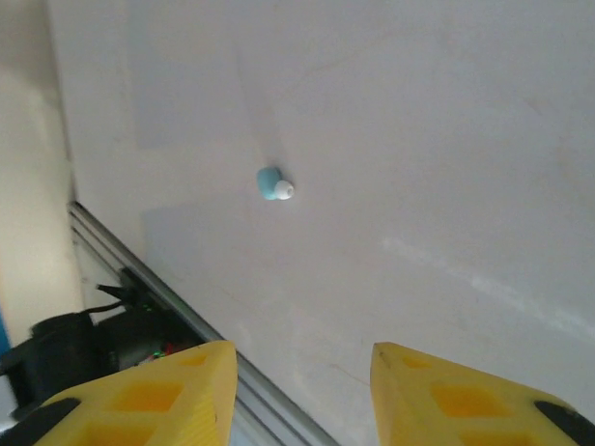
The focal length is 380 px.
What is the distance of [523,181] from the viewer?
0.151m

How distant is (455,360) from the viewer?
19.3 centimetres

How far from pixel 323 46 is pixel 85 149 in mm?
428

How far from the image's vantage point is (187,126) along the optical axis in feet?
1.032

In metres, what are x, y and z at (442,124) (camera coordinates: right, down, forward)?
(0.065, -0.044, 0.168)

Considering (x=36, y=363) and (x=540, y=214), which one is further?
(x=36, y=363)

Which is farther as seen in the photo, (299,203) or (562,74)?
(299,203)

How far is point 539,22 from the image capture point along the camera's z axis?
135 mm

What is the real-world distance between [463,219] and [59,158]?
630mm

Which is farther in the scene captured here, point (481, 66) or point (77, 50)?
point (77, 50)

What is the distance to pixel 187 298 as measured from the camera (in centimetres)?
39.7

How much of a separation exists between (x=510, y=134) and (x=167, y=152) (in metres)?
0.288

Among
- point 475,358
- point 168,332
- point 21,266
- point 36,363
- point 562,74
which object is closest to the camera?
point 562,74

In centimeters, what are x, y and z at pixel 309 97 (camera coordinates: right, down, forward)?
(0.7, -7.2, 21.7)

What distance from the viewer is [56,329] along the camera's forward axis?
36.7cm

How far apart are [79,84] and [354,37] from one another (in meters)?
0.416

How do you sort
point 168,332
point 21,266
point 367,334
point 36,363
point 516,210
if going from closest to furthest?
point 516,210 → point 367,334 → point 36,363 → point 168,332 → point 21,266

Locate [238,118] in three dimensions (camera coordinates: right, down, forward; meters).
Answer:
(-0.042, -0.074, 0.266)

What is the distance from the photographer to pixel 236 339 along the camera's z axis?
0.347 metres

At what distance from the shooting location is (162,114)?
34.0cm

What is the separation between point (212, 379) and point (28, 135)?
638mm

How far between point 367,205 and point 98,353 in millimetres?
330

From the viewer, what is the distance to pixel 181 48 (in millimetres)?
294
